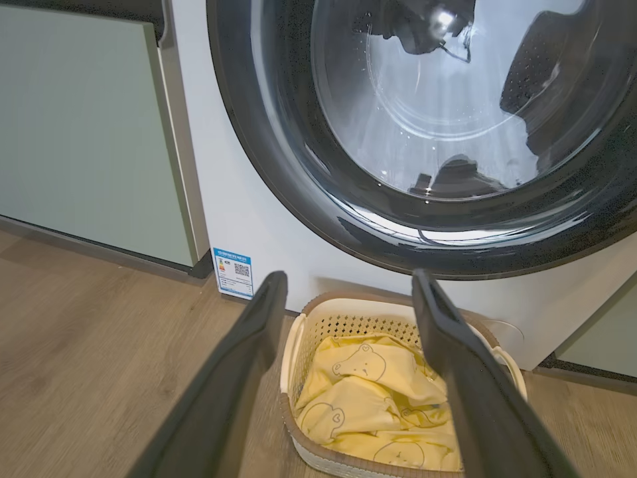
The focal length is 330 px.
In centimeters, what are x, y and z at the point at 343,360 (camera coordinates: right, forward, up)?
(3.5, 45.9, -17.2)

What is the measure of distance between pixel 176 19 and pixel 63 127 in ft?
0.848

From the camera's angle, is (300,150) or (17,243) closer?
(300,150)

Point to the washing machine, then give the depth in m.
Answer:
(245,199), 0.469 m

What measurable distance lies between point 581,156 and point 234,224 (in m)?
0.446

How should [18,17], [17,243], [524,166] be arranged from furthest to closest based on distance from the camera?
[17,243] → [18,17] → [524,166]

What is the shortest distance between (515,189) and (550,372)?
443mm

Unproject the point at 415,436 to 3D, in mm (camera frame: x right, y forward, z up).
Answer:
(118, 391, -244)

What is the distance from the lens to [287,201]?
40.5cm

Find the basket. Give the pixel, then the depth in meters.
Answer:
[298, 331], 0.451 meters

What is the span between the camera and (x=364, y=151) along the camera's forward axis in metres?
0.378

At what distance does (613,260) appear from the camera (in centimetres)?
35.5

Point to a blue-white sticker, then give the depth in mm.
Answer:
[231, 272], 594 mm

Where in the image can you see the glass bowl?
(458, 99)

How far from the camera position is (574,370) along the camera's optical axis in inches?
22.00

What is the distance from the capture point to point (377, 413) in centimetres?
37.3

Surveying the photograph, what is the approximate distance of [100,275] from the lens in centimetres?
71.3

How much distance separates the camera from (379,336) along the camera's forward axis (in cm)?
52.5

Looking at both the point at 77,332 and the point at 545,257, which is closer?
the point at 545,257

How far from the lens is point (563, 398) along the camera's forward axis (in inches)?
21.06

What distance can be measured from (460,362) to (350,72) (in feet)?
1.103
